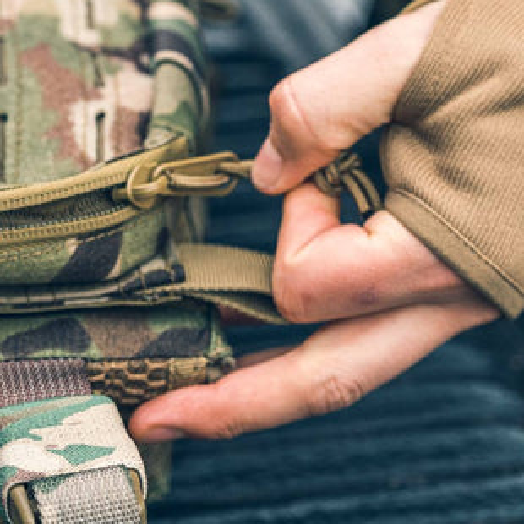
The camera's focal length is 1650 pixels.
### Find the depth of the tan webbing loop at (x=227, y=279).
Approx. 436 millimetres

### Hey, which is nearer the camera, the zipper slider or the spot at (x=136, y=0)?
The zipper slider

### Depth estimate for the spot at (x=414, y=66), please.
Approx. 433 millimetres

### Estimate the camera's range to the spot at (x=93, y=73).
Approx. 459 millimetres

